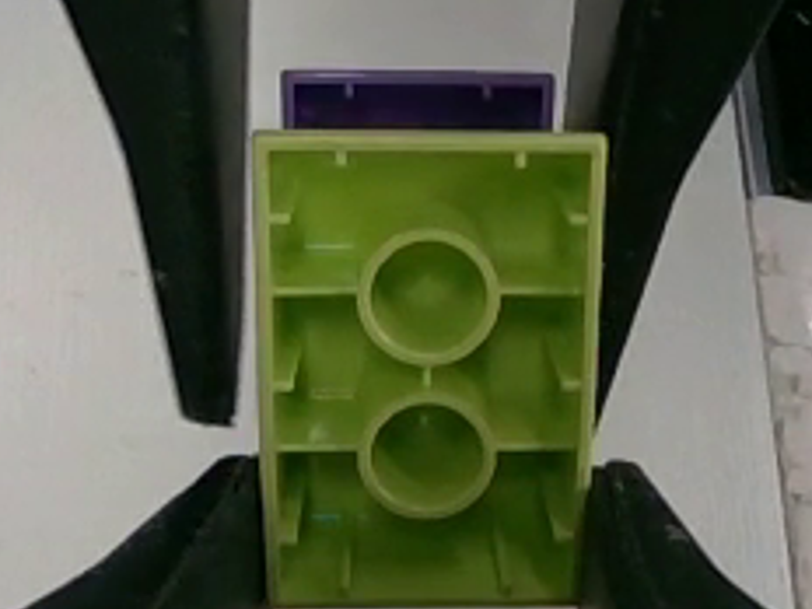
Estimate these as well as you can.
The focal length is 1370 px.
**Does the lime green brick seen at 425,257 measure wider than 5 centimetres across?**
No.

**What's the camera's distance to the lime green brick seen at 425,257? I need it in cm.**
~12.6 centimetres.

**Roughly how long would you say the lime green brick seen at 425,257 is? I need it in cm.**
~4.6 centimetres.

